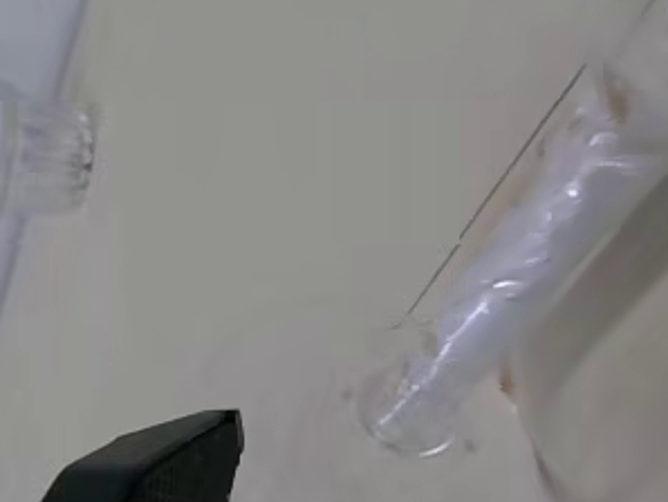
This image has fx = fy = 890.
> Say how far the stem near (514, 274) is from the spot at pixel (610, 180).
The stem near (514, 274) and the spot at pixel (610, 180) sit about 0.029 metres from each other.
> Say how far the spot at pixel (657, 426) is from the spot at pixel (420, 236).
The spot at pixel (657, 426) and the spot at pixel (420, 236) sit about 0.092 metres from each other.
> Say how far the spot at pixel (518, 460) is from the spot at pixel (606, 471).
The spot at pixel (518, 460) and the spot at pixel (606, 471) sit about 0.025 metres from each other.
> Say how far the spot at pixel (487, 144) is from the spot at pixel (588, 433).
The spot at pixel (487, 144) and the spot at pixel (588, 433) sit about 0.071 metres from each other.
